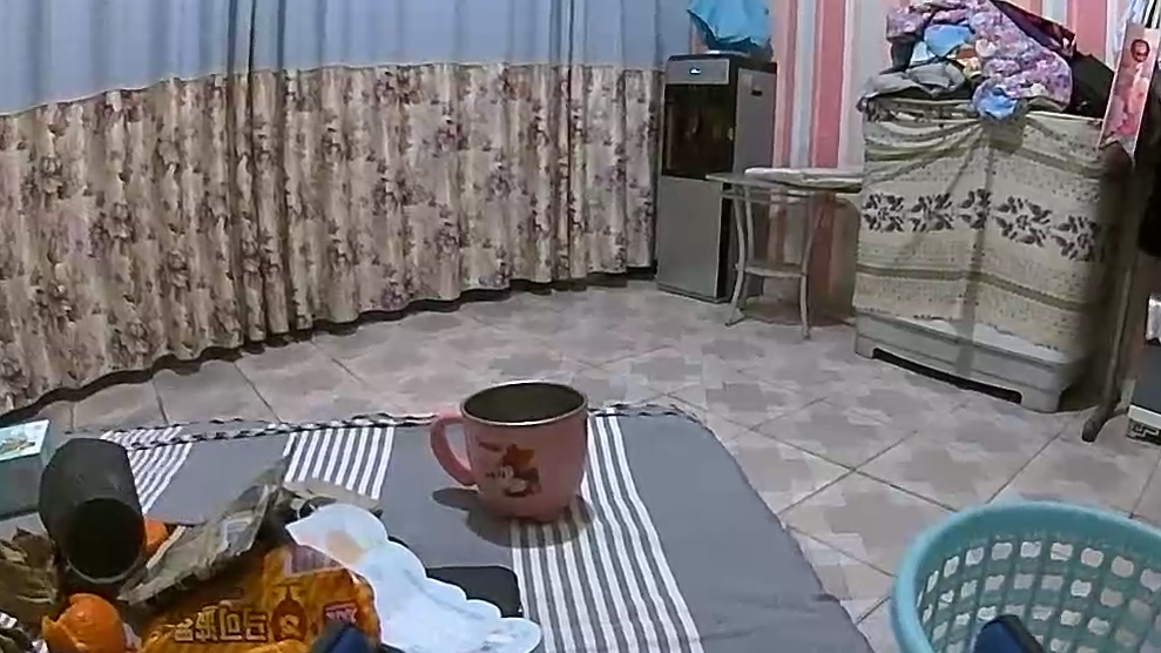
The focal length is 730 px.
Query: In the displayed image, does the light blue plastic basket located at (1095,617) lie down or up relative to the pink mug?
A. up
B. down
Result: B.
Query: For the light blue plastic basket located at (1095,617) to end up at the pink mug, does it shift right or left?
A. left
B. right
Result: A.
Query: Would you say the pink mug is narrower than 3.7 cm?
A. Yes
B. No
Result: B.
